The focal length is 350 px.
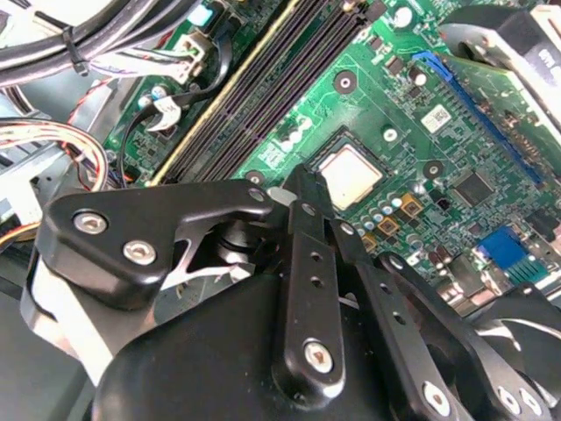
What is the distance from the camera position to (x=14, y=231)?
0.588 feet

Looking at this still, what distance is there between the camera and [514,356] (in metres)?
0.177

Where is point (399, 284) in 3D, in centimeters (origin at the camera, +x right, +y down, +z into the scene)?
(3.8, 2.4, 11.1)

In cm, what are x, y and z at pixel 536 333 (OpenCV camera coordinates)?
(13.0, 6.3, 17.4)

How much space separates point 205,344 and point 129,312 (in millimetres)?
19

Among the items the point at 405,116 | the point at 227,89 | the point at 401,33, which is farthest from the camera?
the point at 405,116

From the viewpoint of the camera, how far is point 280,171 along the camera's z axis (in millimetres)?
210

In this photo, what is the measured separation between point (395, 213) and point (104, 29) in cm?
18.1

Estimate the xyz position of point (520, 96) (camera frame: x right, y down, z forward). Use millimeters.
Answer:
(81, -38, 115)

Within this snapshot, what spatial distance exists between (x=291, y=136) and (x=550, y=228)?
16.7 cm

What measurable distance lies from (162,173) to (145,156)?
4.4 cm

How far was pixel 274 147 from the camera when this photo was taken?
20.2cm

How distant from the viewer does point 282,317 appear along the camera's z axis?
0.234 ft

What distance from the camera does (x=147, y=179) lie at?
210 mm

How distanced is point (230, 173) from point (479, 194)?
0.153m

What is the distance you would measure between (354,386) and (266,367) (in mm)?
19

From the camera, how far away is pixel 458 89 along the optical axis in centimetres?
17.3

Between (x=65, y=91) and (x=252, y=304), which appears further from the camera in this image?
(x=65, y=91)

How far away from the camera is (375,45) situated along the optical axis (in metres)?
0.171

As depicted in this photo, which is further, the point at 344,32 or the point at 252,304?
the point at 344,32

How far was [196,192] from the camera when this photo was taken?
0.100m

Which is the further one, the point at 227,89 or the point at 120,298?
the point at 227,89

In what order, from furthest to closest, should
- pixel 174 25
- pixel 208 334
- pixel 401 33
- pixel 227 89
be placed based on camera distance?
pixel 401 33
pixel 227 89
pixel 174 25
pixel 208 334
